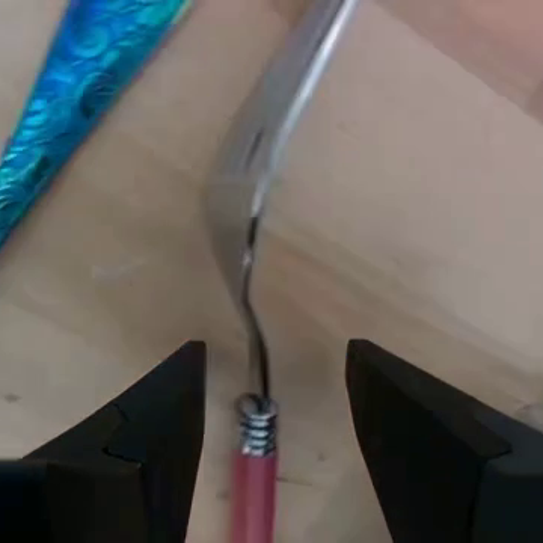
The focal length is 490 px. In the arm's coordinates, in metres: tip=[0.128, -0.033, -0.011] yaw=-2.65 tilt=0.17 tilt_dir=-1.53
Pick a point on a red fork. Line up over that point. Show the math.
Red fork: pixel (255, 480)
Going straight down, the gripper lands at: (281, 354)
Gap right in the image ≈ -0.006 m
Gap up in the image ≈ -0.028 m
Image right, in the arm's axes = (cos(yaw), sin(yaw)) = (cos(-2.65), sin(-2.65)) = (-0.882, -0.472)
Image up, in the arm's axes = (-sin(yaw), cos(yaw)) = (0.472, -0.882)
Move = gap right × image right + gap up × image up = -0.006 × (-0.882, -0.472) + (-0.028) × (0.472, -0.882) = (-0.008, 0.028) m
New position = tip + move = (0.128, -0.033) + (-0.008, 0.028) = (0.120, -0.005) m
Distance to move = √((-0.008)² + 0.028²) = 0.029 m
Lined up to begin with (within 0.02 m)? 0.029 ≥ 0.02, so no
